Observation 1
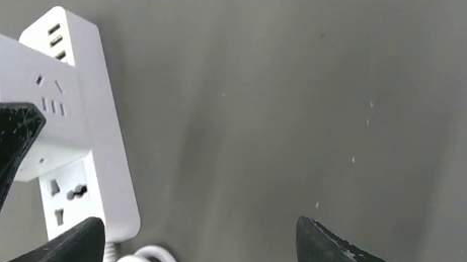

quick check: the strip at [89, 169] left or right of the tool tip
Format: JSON {"answer": "left"}
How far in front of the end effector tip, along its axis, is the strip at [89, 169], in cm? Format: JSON {"answer_cm": 7.1}
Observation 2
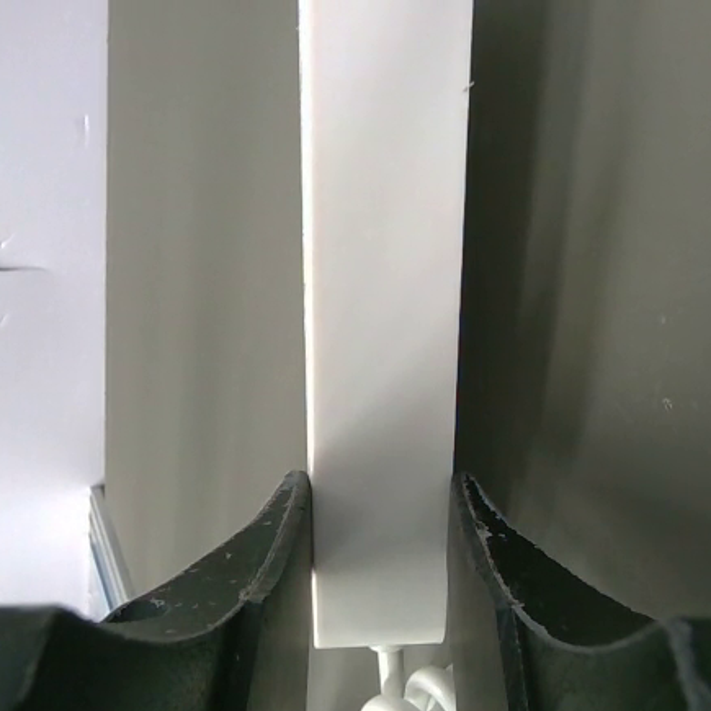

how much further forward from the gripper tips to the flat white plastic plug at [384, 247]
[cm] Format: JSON {"answer_cm": 2.1}
